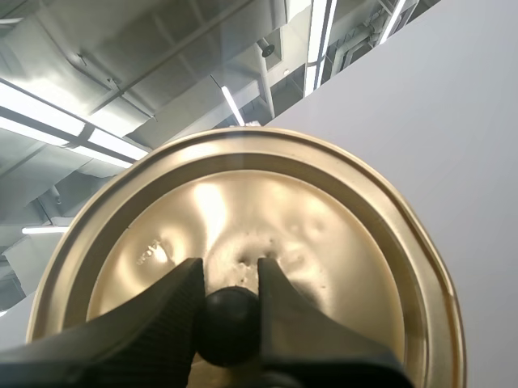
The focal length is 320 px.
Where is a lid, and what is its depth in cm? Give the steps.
Pixel: (324, 243)
Edge pixels: (72, 224), (444, 269)
Apparent size = sqrt((444 - 72)^2 + (269 - 224)^2) = 375 px
Real size ≈ 15.2 cm
Depth = focal length * real size / apparent size = 320 * 15.2 / 375 = 13.0 cm
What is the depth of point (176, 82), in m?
2.175
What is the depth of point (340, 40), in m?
2.941
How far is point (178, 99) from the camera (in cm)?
233.9
